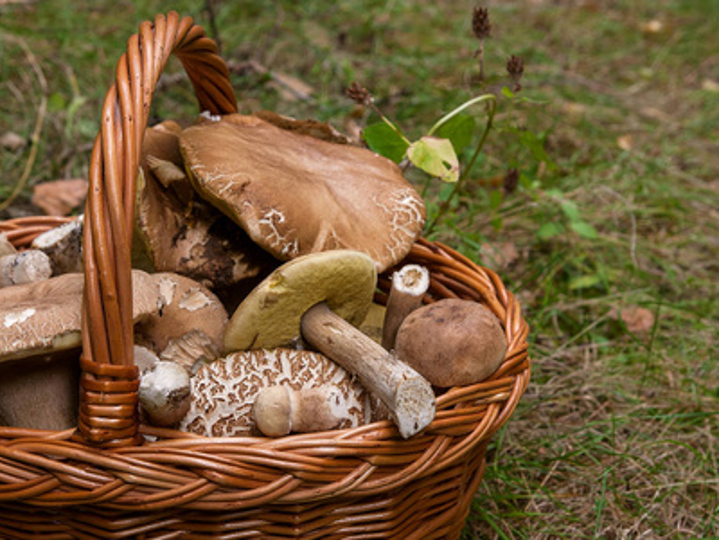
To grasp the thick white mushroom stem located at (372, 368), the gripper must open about 0.021 m.
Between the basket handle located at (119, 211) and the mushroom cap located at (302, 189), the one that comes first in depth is the basket handle.
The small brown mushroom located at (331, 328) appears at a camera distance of 0.651 m.
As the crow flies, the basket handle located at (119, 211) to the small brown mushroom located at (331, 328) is 0.153 m.
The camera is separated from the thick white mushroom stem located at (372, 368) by 0.612 m.
